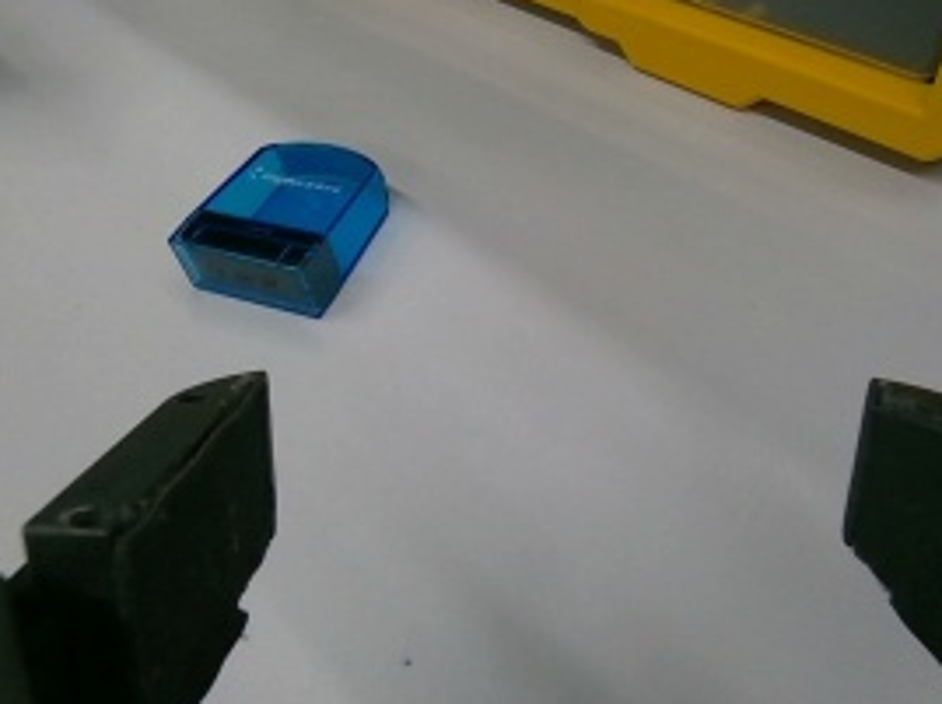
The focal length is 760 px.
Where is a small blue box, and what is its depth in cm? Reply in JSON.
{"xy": [271, 239], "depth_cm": 23.3}
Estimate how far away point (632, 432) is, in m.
0.20
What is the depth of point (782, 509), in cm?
17.9
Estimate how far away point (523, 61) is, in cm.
31.4
